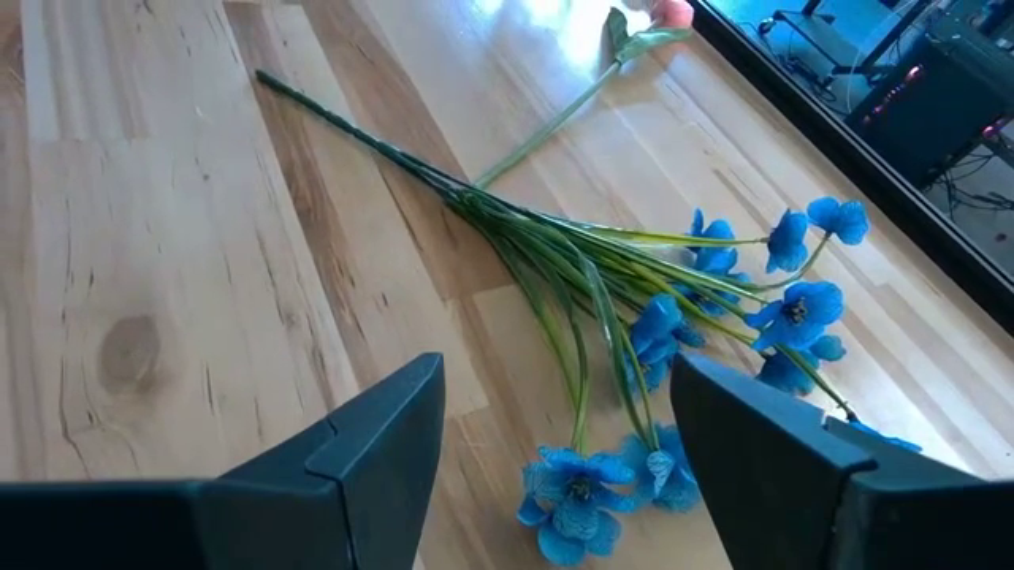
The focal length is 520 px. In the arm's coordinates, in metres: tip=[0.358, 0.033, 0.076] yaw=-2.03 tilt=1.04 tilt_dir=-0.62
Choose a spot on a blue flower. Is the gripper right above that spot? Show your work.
Blue flower: at (789, 322)
Going straight down, the gripper lands at: (477, 494)
Gap right in the picture ≈ 0.104 m
Gap up in the picture ≈ 0.055 m
Picture right, in the arm's axes = (cos(yaw), sin(yaw)) = (cos(-2.03), sin(-2.03)) = (-0.443, -0.896)
Picture up, in the arm's axes = (-sin(yaw), cos(yaw)) = (0.896, -0.443)
Move = gap right · picture right + gap up · picture up = 0.104 · (-0.443, -0.896) + 0.055 · (0.896, -0.443) = (0.003, -0.118) m
New position = tip + move = (0.358, 0.033) + (0.003, -0.118) = (0.361, -0.085) m
Length of the move = √(0.003² + (-0.118)²) = 0.118 m
Lined up (within 0.02 m)? 0.118 ≥ 0.02, so no
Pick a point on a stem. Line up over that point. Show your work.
Stem: at (541, 136)
Going straight down, the gripper lands at: (477, 494)
Gap right in the picture ≈ 0.028 m
Gap up in the picture ≈ 0.212 m
Picture right, in the arm's axes = (cos(yaw), sin(yaw)) = (cos(-2.03), sin(-2.03)) = (-0.443, -0.896)
Picture up, in the arm's axes = (-sin(yaw), cos(yaw)) = (0.896, -0.443)
Move = gap right · picture right + gap up · picture up = 0.028 · (-0.443, -0.896) + 0.212 · (0.896, -0.443) = (0.178, -0.119) m
New position = tip + move = (0.358, 0.033) + (0.178, -0.119) = (0.536, -0.086) m
Length of the move = √(0.178² + (-0.119)²) = 0.214 m
Lined up to begin with (within 0.02 m)? 0.214 ≥ 0.02, so no
